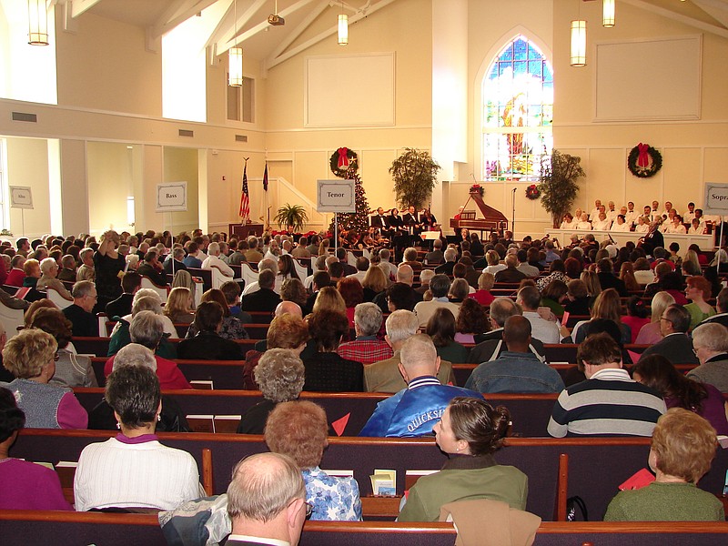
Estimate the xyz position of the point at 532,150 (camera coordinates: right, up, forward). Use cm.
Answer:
(481, 348, 2275)

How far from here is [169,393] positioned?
4.08 metres

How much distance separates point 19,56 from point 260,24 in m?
6.56

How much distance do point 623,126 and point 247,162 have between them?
1004 centimetres

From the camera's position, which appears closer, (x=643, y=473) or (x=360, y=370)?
(x=643, y=473)

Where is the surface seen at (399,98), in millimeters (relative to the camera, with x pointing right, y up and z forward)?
(956, 4753, 21797)

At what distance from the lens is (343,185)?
10016 millimetres

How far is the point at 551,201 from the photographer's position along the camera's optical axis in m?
20.4

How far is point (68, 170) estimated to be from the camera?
1583cm

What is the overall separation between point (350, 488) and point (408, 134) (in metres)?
19.7

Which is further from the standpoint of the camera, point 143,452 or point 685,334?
point 685,334

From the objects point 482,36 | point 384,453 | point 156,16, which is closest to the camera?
point 384,453

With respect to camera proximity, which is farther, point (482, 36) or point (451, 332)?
point (482, 36)

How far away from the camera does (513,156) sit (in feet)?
75.4

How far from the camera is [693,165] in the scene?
19562 millimetres

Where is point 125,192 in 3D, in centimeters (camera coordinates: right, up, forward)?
(-582, 196, 1948)

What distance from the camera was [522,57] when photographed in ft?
74.7

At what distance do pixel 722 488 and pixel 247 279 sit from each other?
740 cm

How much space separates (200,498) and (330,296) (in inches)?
136

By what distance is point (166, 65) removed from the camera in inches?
762

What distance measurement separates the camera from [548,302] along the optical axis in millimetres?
6895

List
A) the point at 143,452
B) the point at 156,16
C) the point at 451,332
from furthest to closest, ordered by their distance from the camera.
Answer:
the point at 156,16 > the point at 451,332 > the point at 143,452

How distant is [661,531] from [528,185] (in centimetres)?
1997
